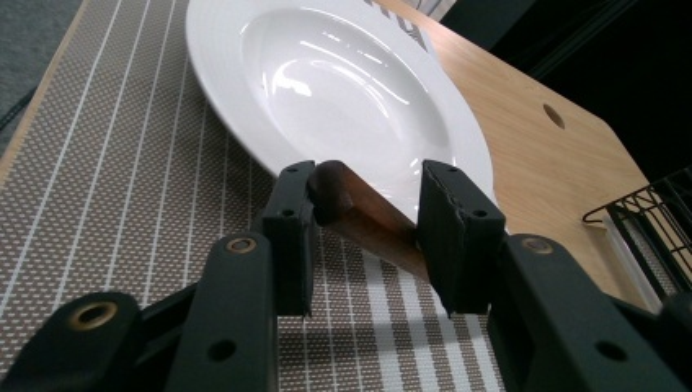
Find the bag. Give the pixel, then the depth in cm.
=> I can't find the bag in this picture.
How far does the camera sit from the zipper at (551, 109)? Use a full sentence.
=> I can't find the zipper in this picture.
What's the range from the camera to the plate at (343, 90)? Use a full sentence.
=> Along the camera's viewing axis, the plate at (343, 90) is 25.3 cm out.
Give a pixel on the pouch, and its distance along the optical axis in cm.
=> I can't see the pouch here.
